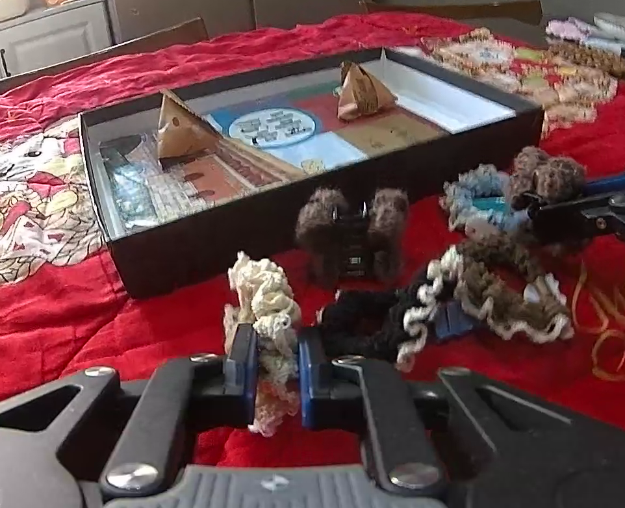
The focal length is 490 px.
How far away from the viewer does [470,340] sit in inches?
8.33

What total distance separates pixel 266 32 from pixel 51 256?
56.2 centimetres

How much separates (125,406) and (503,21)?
1.007 meters

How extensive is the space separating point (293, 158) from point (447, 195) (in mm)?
123

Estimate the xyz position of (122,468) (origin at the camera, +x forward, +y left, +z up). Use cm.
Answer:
(6.2, 2.7, -3.2)

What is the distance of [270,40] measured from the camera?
0.659 m

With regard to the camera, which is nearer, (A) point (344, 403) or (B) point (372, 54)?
(A) point (344, 403)

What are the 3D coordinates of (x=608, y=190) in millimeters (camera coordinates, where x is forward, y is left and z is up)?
(213, -153, 29)

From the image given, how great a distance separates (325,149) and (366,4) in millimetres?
637

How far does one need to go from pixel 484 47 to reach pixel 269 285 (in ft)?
1.973

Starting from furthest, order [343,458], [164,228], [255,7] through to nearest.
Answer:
1. [255,7]
2. [164,228]
3. [343,458]

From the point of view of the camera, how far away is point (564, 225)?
0.713ft

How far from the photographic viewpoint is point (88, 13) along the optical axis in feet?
4.962

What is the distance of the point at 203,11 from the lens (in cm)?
138.2

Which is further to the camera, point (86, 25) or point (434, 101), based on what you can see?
point (86, 25)

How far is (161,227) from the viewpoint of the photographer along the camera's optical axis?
0.751 ft

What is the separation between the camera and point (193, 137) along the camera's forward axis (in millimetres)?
352

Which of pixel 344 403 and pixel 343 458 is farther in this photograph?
pixel 343 458

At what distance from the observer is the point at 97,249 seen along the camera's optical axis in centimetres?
28.7

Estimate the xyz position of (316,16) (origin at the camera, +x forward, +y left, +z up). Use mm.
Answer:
(1551, -23, 828)

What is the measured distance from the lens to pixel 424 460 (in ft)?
0.220

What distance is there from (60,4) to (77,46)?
201 millimetres

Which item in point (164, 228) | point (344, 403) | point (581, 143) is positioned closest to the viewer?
point (344, 403)
